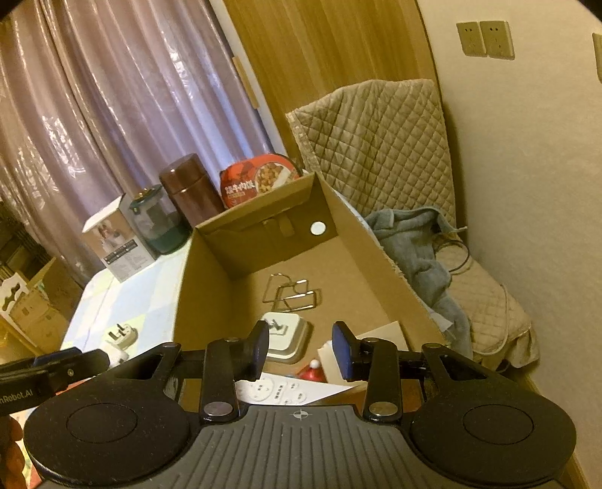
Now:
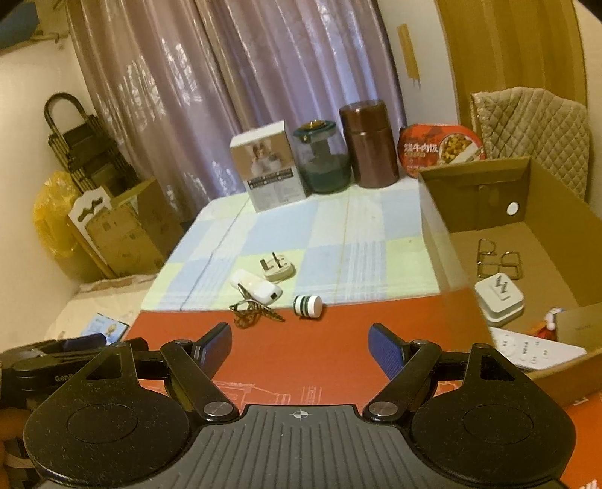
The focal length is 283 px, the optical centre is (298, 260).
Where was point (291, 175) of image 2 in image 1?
[135, 245]
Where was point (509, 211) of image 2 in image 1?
[315, 232]
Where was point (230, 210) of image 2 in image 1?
[103, 283]
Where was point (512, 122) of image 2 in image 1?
[338, 128]
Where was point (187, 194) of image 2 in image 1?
[92, 263]
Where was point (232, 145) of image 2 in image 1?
[84, 230]
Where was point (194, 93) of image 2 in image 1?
[77, 165]
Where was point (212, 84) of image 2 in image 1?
[91, 152]
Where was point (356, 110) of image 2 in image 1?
[172, 170]
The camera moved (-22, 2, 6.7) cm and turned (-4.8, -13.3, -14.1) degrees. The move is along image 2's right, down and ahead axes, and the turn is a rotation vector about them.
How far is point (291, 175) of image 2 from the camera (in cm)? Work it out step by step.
Match in image 1: (135, 245)
Lens distortion: too large to triangulate
Depth by eye ≈ 65.0 cm
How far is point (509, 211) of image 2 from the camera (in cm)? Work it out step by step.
Match in image 1: (315, 232)
Lens distortion: too large to triangulate
Depth by eye ≈ 39.6 cm
